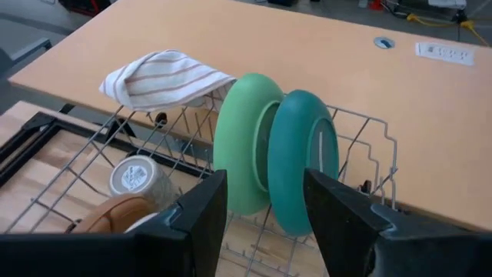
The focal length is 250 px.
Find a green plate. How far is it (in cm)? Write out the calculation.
Location: (245, 154)
Edges: (235, 213), (254, 73)
Size in the image = sqrt((254 - 235)^2 + (213 - 73)^2) = 141 px
Physical size ≈ 22.1 cm
Depth = focal length * physical size / size in the image = 250 * 22.1 / 141 = 39.2 cm
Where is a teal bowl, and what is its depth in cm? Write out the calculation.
Location: (303, 160)
Edges: (303, 91), (303, 235)
Size in the image = 235 - 91 = 144 px
Physical size ≈ 22.1 cm
Depth = focal length * physical size / size in the image = 250 * 22.1 / 144 = 38.4 cm
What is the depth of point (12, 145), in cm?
60.7
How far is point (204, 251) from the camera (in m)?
0.068
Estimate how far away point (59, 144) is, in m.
0.629
